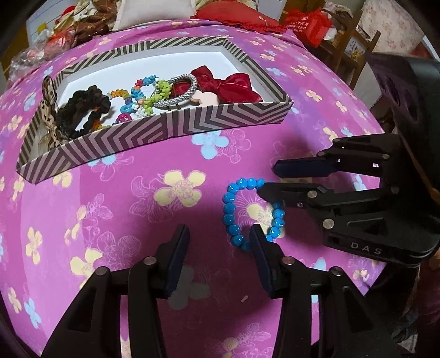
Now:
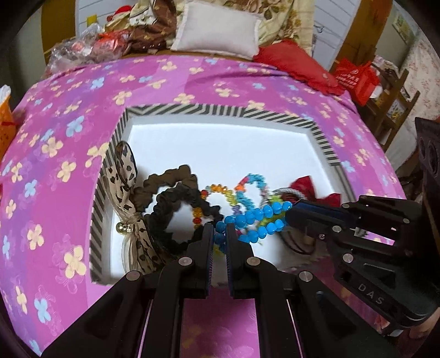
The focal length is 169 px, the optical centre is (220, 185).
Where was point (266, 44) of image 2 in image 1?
[204, 5]
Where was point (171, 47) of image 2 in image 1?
[113, 29]
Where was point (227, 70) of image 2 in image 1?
[152, 27]
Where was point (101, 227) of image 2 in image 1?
[33, 140]
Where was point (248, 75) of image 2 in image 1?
[175, 28]
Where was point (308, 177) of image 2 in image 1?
[205, 66]
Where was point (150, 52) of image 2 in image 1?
[94, 38]
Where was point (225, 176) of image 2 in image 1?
[127, 86]
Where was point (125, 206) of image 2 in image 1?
[48, 119]
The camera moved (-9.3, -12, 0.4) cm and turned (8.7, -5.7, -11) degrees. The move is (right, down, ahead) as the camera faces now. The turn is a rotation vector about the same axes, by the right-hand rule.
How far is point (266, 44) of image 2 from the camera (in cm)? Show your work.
Match in image 1: (204, 5)
Lens distortion: too large to triangulate
Depth ~ 63.7 cm
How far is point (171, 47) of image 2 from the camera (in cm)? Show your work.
Match in image 1: (113, 29)
Lens distortion: too large to triangulate
Depth ~ 54.2 cm
